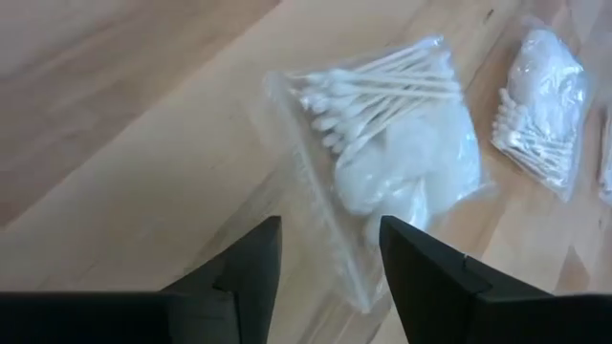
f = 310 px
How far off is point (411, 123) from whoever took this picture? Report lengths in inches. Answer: Estimated at 5.8 inches.
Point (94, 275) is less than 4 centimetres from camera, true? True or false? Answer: false
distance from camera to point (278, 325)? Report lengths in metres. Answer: I'd estimate 0.121 metres.
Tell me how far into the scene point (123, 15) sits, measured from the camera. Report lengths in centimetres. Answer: Its depth is about 9.8 centimetres.
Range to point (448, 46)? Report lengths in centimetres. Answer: About 17.7 centimetres from the camera.
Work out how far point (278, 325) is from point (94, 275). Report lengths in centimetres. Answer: About 6.7 centimetres, straight-line.
